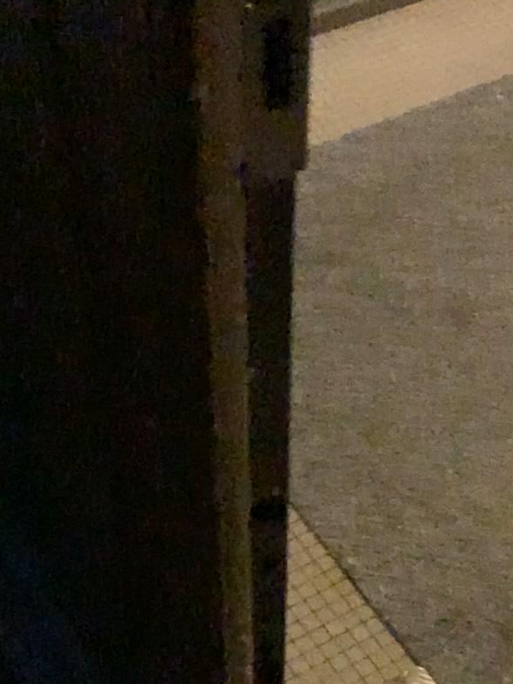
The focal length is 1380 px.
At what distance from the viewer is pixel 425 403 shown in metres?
1.88

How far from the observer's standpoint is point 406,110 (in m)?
2.35

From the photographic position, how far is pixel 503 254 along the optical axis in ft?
6.89

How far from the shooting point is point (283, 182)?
75 cm

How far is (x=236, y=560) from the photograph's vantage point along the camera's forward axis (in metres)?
0.94

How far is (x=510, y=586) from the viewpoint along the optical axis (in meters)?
1.66

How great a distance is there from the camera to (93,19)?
0.74 metres
